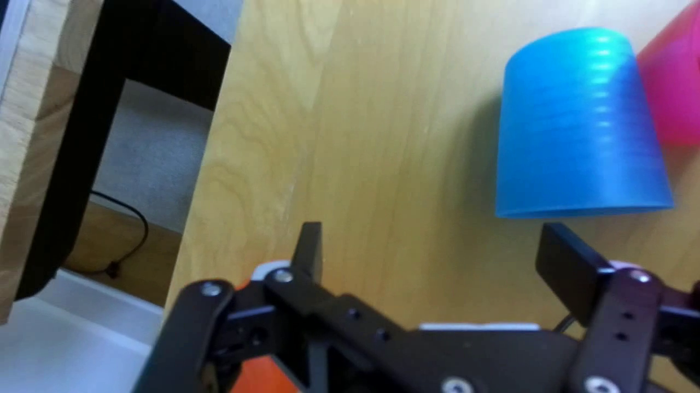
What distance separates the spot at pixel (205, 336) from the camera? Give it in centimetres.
The camera is 9.0 centimetres from the spot at pixel (205, 336).
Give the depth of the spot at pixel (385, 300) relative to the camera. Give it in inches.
It's about 10.0 inches away.
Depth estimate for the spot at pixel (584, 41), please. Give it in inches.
7.0 inches from the camera.
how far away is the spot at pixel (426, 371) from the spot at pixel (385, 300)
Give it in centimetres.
Around 18.5 centimetres, point to point.
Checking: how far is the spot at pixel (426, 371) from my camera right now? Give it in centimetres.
I'd estimate 7.3 centimetres.
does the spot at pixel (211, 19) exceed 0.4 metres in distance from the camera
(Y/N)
Y
